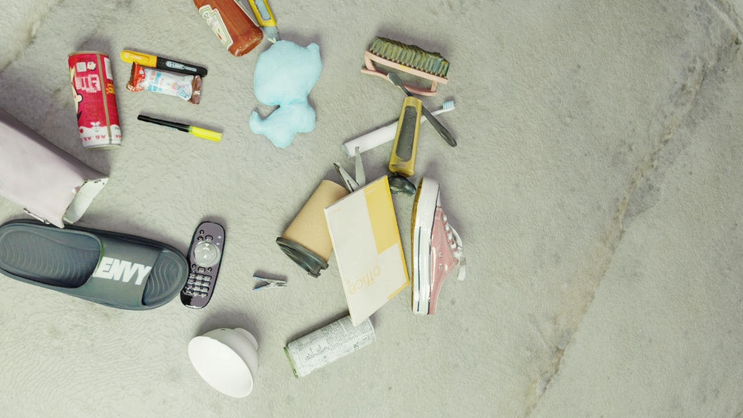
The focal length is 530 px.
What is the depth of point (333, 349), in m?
0.848
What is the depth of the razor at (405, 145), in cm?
88.6
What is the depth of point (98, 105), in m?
0.733
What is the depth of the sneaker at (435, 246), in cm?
90.5
